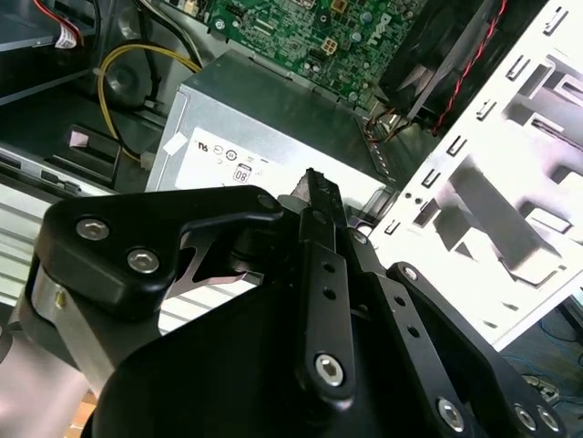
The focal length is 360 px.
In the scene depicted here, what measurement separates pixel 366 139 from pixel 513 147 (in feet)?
0.608

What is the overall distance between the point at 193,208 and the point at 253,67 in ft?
0.797

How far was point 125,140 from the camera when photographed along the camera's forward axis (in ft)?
1.021

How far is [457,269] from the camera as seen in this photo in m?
0.452

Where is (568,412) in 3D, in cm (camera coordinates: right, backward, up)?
(153.9, -197.7, -108.6)

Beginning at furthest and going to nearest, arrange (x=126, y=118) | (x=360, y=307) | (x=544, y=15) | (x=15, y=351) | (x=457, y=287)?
(x=457, y=287)
(x=15, y=351)
(x=126, y=118)
(x=544, y=15)
(x=360, y=307)

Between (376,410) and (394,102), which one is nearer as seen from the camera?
(376,410)

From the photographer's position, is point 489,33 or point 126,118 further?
point 126,118

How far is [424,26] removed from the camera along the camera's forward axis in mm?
238

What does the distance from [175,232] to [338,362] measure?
0.157 feet

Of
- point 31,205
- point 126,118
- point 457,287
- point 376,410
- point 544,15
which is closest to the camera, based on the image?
point 376,410

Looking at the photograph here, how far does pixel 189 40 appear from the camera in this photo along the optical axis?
1.003 ft

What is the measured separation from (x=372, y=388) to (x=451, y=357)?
0.034 meters

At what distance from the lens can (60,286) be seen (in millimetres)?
74

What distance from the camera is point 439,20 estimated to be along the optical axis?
21.4 centimetres

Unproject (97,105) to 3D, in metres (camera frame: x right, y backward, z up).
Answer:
(-0.179, -0.333, 0.103)

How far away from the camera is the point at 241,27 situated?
0.996 ft

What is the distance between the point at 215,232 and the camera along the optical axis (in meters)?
0.101

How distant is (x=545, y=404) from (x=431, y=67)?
180 mm

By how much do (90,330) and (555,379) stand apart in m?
2.366

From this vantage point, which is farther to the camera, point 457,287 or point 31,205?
point 457,287

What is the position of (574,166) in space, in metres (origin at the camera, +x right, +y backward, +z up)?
(0.292, -0.367, 0.051)

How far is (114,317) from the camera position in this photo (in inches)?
2.82
